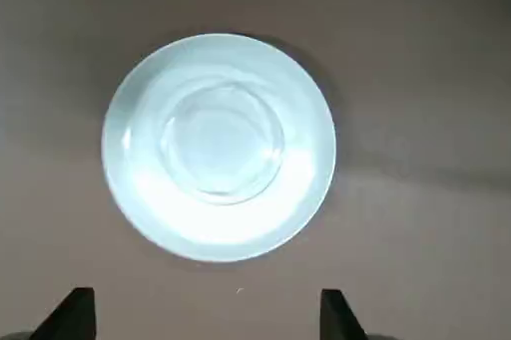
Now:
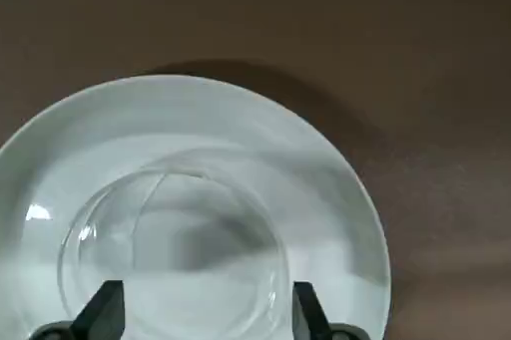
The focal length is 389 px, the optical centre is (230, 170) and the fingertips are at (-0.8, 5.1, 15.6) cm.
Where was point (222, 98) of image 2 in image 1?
[263, 52]
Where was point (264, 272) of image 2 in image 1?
[270, 148]
